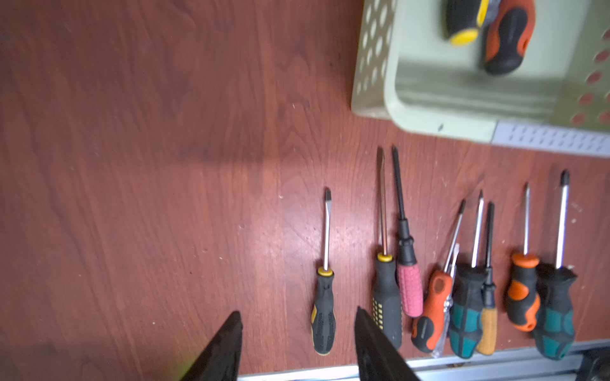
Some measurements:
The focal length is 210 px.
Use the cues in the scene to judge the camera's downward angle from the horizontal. 76 degrees
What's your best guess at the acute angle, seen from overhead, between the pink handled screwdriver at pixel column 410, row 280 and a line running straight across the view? 79 degrees
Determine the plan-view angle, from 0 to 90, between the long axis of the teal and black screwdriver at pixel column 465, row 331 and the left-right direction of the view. 89 degrees
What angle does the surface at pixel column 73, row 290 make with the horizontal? 0 degrees
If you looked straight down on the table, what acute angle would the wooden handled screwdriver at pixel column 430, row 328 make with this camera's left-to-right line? 80 degrees
